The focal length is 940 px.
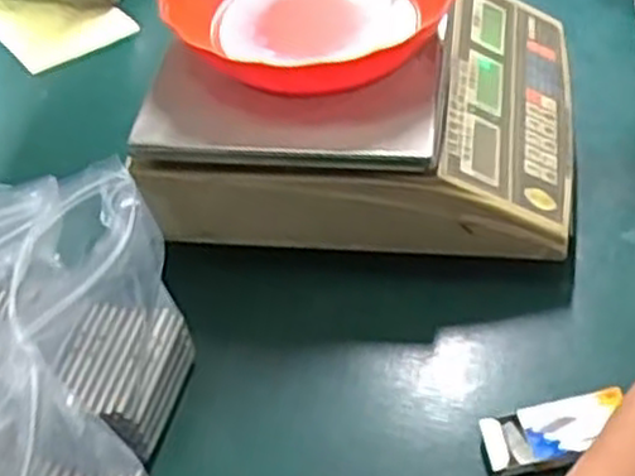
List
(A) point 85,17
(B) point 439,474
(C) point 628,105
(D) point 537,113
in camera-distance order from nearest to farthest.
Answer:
(B) point 439,474
(D) point 537,113
(C) point 628,105
(A) point 85,17

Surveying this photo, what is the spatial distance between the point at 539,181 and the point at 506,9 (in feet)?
0.62

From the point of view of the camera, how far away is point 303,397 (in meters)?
0.63

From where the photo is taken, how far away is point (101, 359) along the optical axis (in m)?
0.58

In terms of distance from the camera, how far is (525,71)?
737mm

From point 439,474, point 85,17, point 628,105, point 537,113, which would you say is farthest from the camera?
point 85,17

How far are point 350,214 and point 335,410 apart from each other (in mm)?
133

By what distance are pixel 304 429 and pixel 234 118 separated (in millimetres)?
214

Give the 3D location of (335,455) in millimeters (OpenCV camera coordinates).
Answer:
(11, 137, 592)

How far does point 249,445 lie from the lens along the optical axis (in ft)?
2.01

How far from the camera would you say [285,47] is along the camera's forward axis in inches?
26.72

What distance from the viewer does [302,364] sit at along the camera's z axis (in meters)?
0.65

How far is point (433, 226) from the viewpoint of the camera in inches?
25.14

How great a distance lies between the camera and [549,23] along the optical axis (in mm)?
779

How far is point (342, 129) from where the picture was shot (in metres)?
0.62

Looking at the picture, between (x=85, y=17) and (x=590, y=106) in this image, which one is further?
(x=85, y=17)

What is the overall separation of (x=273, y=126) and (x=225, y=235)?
3.53 inches

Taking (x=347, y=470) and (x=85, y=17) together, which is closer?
(x=347, y=470)

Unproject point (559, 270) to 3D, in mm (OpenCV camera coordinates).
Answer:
(173, 24, 660)

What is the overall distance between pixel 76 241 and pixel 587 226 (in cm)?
36.5

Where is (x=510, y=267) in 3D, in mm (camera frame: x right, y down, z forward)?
(138, 21, 664)

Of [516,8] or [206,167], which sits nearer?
[206,167]

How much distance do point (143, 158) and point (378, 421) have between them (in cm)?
23.5
